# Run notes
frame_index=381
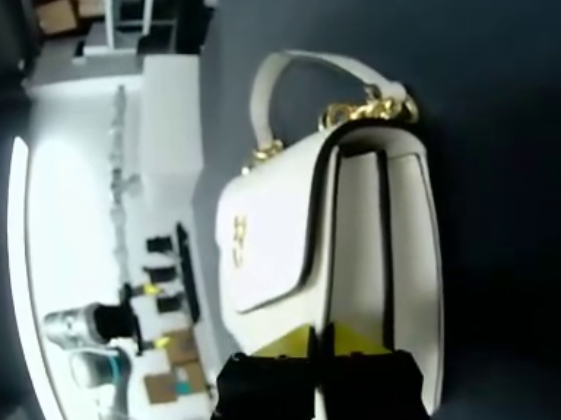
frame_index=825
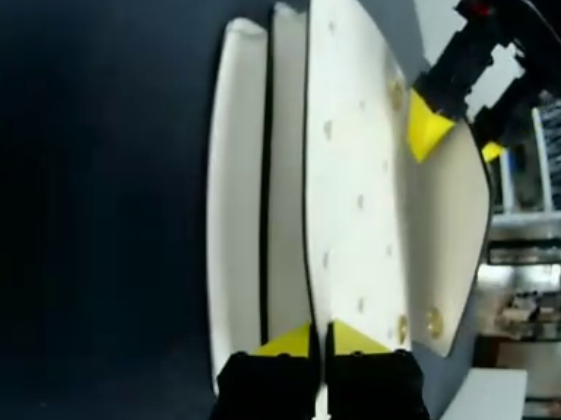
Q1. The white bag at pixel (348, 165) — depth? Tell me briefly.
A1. Depth: 0.4 ft.

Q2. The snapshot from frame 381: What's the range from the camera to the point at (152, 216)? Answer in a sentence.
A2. It's 9.2 ft away.

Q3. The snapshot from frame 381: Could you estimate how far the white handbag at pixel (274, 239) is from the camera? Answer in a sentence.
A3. I'd estimate 0.5 ft.

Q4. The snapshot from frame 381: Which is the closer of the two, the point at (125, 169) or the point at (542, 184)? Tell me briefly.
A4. The point at (542, 184), by the look of it.

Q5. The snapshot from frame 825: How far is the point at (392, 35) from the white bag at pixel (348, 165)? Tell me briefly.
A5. Somewhere around 0.9 ft.

